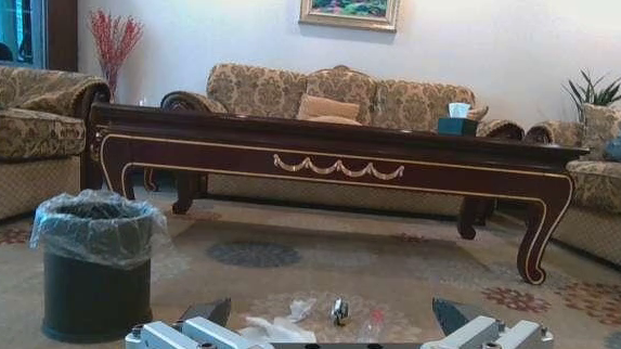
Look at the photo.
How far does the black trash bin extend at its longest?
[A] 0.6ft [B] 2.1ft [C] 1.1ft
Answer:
C
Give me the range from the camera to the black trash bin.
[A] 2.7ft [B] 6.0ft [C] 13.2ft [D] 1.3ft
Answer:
A
